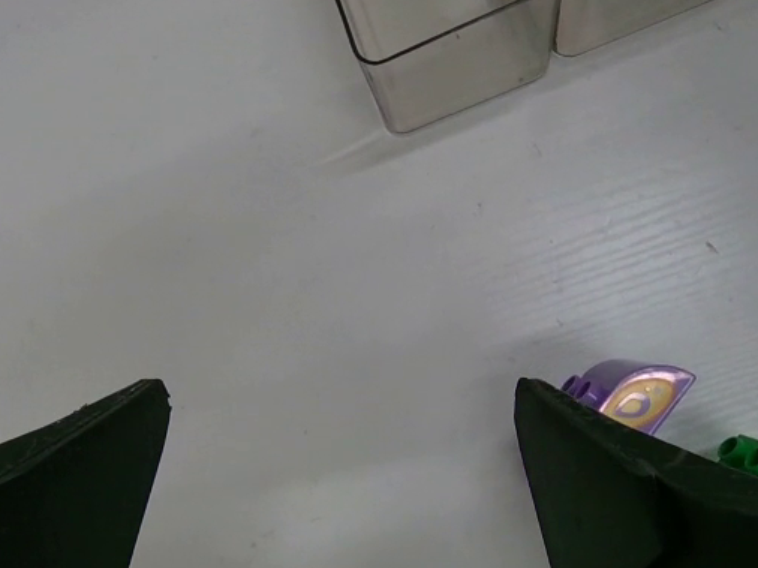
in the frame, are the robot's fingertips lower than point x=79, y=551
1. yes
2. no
2

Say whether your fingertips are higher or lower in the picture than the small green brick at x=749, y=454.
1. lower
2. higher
2

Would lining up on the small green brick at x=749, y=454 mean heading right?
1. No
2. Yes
2

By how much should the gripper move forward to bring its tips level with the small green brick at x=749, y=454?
0.3 in.

